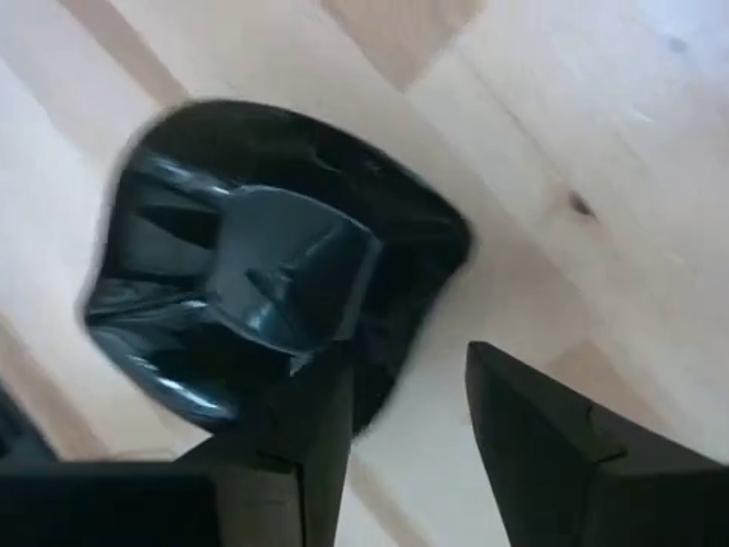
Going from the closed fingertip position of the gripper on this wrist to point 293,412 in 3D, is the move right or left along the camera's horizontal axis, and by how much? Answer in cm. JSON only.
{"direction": "left", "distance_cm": 2.0}

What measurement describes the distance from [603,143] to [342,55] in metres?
0.073

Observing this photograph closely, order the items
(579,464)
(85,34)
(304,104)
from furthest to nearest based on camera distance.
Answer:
(85,34) → (304,104) → (579,464)

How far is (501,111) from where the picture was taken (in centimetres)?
12.3

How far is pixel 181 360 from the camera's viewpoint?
0.393ft

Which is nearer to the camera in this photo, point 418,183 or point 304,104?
point 418,183

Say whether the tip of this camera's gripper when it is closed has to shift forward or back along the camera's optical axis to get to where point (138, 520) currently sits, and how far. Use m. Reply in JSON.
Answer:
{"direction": "back", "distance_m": 0.074}

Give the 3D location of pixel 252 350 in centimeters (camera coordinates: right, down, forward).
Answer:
(-2.6, 1.8, 11.6)

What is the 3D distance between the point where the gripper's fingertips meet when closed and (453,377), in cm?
4.0

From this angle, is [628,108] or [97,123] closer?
[628,108]

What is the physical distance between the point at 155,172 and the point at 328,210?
0.041 m

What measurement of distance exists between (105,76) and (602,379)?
18.9cm

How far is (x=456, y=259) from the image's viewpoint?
117 mm

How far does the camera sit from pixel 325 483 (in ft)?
0.243

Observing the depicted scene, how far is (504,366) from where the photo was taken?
0.089m

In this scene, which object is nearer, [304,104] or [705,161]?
[705,161]

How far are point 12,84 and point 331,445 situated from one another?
8.24 inches

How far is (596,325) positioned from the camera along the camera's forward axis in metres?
0.125

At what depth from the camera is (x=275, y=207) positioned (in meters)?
0.106

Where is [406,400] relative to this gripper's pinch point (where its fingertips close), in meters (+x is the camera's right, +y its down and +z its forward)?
(0.003, 0.020, 0.042)

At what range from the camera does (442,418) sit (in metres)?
0.148

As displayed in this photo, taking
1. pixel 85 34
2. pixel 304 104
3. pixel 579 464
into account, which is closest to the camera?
pixel 579 464

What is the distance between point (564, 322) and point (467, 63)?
7.1 centimetres

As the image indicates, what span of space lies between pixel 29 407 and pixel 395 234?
201 mm

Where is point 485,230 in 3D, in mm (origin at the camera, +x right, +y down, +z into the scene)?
(32, -12, 131)

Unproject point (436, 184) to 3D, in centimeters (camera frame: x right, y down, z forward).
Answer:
(2.0, -2.4, 13.3)

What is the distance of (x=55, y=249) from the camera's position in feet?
0.664
